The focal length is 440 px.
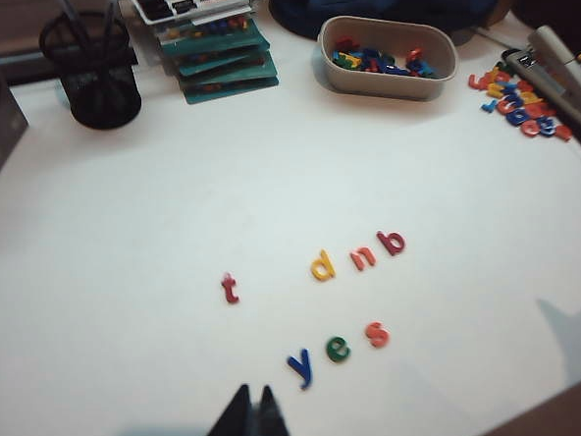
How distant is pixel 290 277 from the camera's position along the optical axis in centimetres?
47.7

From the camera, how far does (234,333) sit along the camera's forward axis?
1.445 ft

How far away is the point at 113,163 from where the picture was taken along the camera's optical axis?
531 millimetres

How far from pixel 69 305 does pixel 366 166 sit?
36.9 centimetres

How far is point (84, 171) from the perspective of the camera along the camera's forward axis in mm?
521

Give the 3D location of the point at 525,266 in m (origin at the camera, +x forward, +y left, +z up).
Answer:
(0.510, -0.270, -0.056)

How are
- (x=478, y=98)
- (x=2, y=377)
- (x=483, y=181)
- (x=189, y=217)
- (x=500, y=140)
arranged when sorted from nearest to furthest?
(x=2, y=377), (x=189, y=217), (x=483, y=181), (x=500, y=140), (x=478, y=98)

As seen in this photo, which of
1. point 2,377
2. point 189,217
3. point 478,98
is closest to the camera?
point 2,377

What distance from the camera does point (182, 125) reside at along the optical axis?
22.46 inches

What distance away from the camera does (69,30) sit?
0.503m

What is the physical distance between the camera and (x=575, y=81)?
0.623 metres

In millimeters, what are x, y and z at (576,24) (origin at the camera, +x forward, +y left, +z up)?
(731, -471, 319)

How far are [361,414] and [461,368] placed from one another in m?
0.114

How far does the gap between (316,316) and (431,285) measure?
0.134 m

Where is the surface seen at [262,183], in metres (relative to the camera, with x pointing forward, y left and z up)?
(0.537, 0.034, 0.042)

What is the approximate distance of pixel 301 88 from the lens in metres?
0.625

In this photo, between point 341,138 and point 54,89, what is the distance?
372 millimetres

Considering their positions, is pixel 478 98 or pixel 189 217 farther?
pixel 478 98

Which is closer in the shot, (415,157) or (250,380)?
(250,380)

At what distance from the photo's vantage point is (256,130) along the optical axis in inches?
22.77

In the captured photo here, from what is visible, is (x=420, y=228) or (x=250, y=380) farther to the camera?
(x=420, y=228)

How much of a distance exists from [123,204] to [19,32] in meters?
0.315

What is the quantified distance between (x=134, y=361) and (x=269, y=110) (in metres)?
0.351
